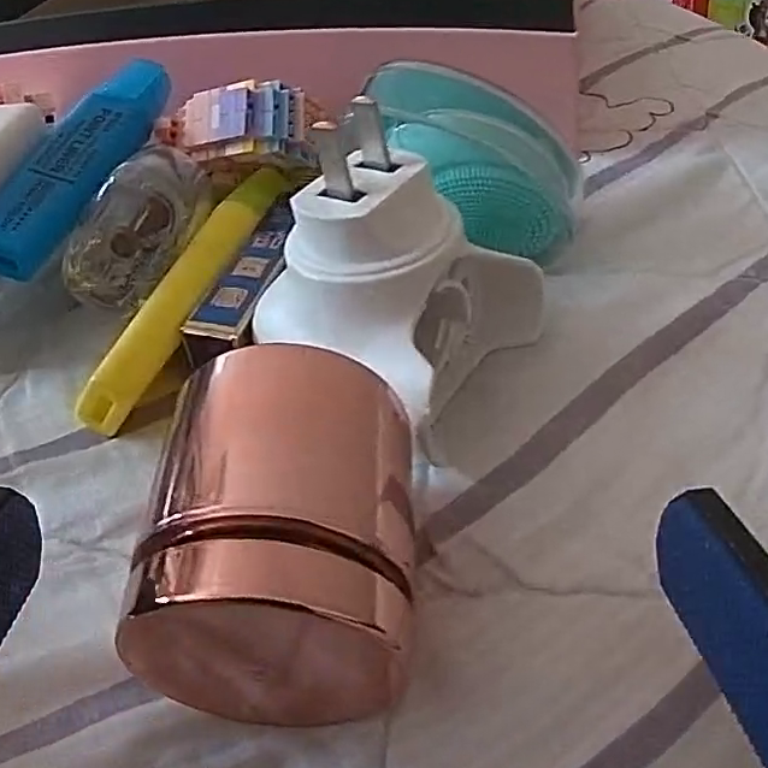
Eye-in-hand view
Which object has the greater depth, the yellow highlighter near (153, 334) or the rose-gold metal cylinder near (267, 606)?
The yellow highlighter.
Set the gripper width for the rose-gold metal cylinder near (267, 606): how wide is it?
4.0 cm.
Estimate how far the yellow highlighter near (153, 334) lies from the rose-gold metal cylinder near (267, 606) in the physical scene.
9.3 cm.
